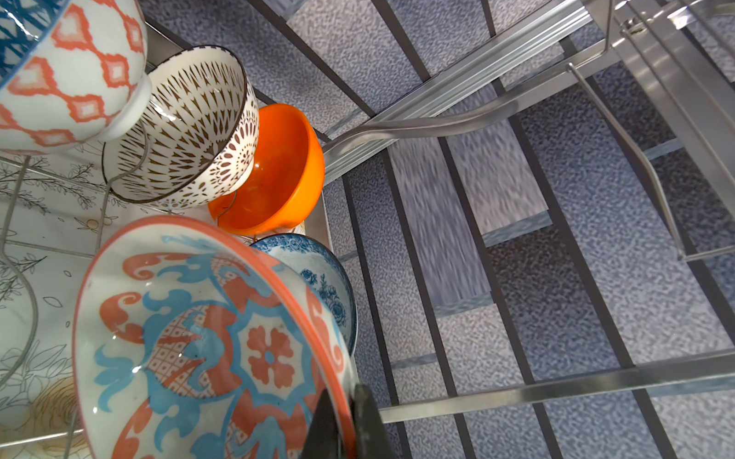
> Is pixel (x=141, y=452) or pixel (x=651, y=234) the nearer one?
pixel (x=141, y=452)
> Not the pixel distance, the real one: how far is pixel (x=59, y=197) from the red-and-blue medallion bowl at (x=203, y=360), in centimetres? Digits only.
16.3
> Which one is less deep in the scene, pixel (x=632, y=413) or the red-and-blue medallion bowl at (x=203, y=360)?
red-and-blue medallion bowl at (x=203, y=360)
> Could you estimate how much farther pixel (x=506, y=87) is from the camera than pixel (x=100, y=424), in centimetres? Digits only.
33.1
